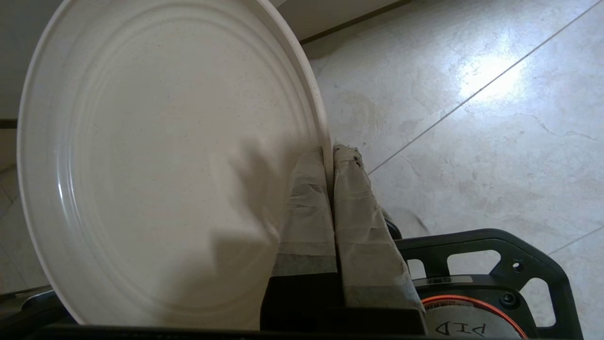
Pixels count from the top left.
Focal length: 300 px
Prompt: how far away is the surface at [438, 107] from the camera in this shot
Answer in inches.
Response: Roughly 24 in.

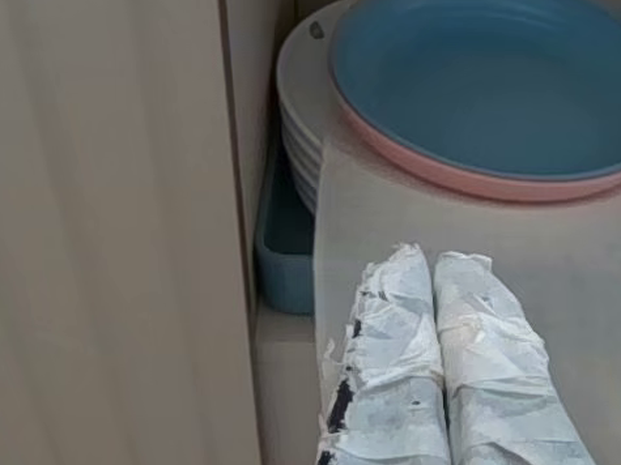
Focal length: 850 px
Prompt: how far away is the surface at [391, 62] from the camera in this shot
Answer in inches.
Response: Roughly 20 in.

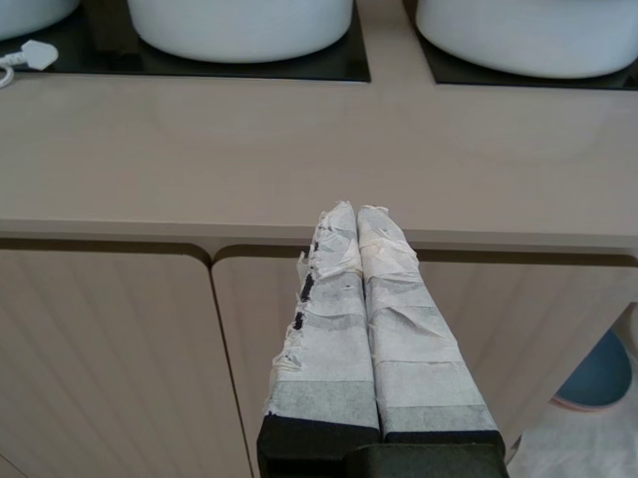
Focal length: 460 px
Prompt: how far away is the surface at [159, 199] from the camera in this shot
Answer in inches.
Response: Roughly 16 in.

